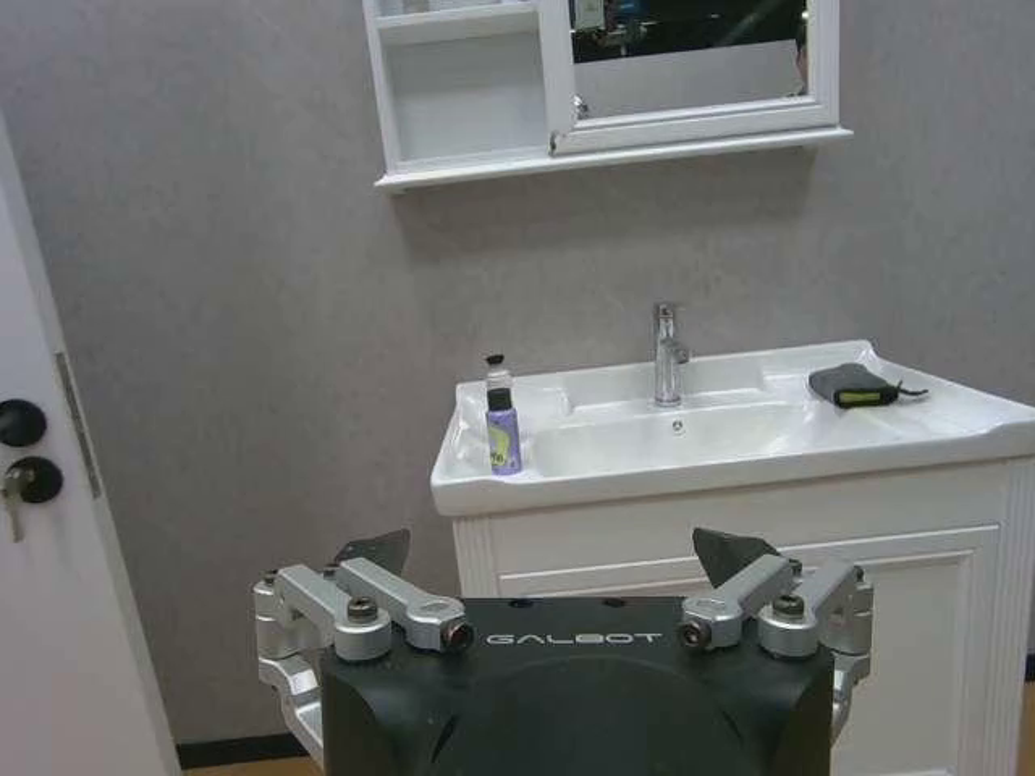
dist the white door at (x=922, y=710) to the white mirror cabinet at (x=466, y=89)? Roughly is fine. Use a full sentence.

The actual distance between the white door at (x=922, y=710) and the white mirror cabinet at (x=466, y=89) is close to 121 cm.

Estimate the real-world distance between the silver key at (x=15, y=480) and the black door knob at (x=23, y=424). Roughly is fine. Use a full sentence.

In the real scene, the silver key at (x=15, y=480) and the black door knob at (x=23, y=424) are separated by 6 cm, point to point.

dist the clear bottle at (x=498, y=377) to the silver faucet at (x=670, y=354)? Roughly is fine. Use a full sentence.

Between the clear bottle at (x=498, y=377) and the silver faucet at (x=670, y=354), the distance is 35 cm.

